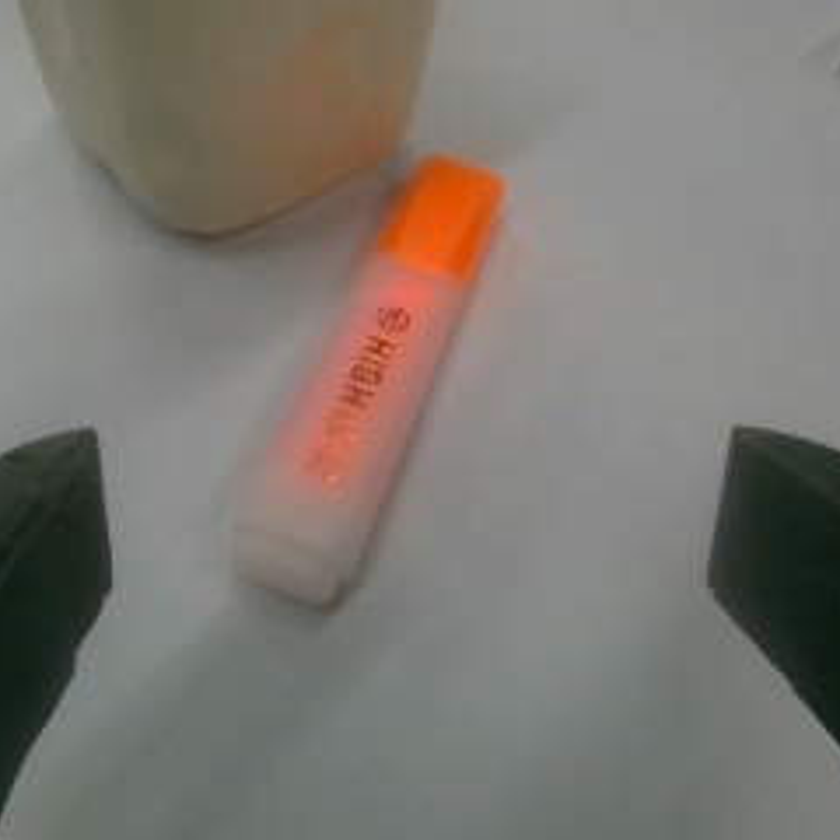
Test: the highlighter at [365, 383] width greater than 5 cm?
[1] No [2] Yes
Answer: [1] No
